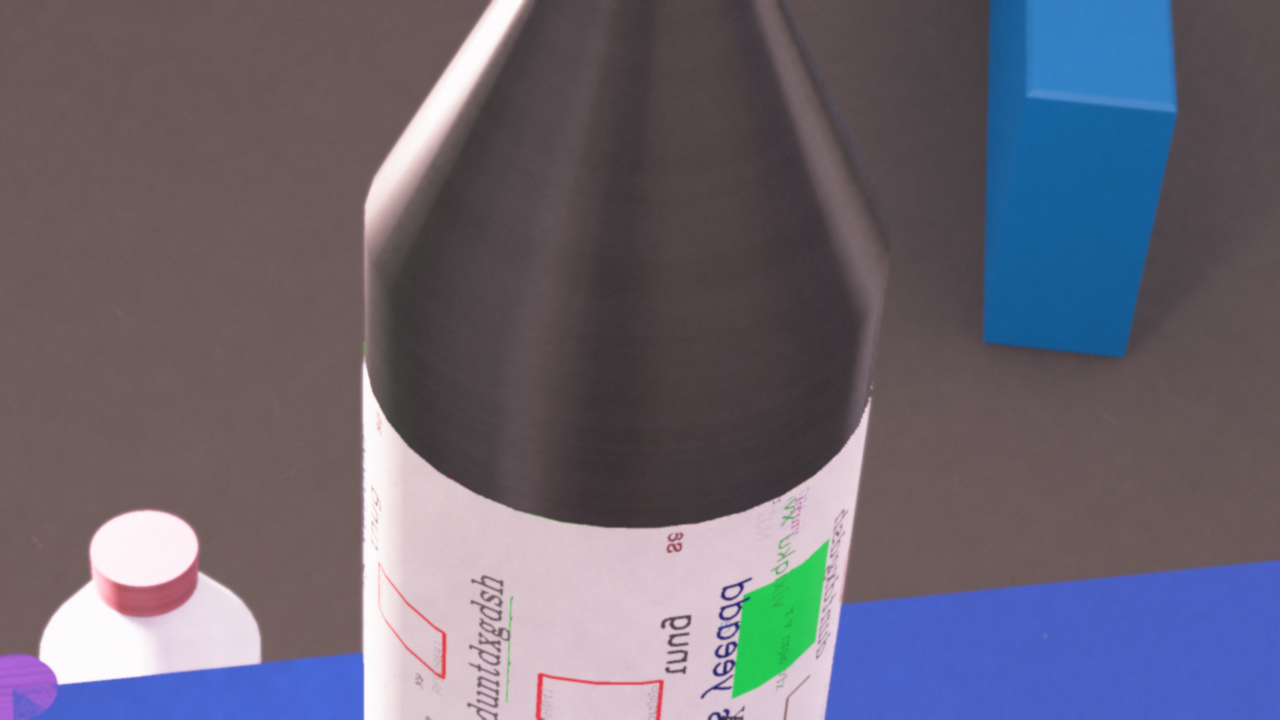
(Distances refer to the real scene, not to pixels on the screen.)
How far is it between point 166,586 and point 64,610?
0.165 ft

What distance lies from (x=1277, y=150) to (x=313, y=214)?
2.445 ft

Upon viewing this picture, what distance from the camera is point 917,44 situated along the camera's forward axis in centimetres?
243.7

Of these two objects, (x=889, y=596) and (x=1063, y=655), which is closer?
(x=1063, y=655)

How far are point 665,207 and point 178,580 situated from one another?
52.5 centimetres

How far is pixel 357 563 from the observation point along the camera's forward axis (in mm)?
1965

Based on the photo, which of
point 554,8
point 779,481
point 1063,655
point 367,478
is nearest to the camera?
point 554,8

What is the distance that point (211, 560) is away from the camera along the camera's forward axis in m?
1.959

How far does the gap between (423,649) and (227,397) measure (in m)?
1.678

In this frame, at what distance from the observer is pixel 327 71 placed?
7.756 ft

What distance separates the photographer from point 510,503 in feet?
1.273

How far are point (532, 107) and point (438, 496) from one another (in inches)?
2.26

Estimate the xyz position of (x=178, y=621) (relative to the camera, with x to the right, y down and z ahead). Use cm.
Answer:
(-13.3, 7.5, 87.6)

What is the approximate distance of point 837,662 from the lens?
0.552 metres

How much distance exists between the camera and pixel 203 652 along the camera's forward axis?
881mm

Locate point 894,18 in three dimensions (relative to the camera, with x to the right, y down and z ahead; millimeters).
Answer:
(206, -276, 2463)

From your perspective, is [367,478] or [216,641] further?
[216,641]

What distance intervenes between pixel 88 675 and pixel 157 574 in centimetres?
3.9

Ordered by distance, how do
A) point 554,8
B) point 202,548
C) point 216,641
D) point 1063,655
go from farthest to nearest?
point 202,548
point 216,641
point 1063,655
point 554,8

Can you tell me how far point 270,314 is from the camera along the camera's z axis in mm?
2144

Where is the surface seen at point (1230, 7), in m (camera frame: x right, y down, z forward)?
(0.485, -0.289, 2.503)

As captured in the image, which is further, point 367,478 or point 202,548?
point 202,548

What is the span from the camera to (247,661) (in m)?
0.894
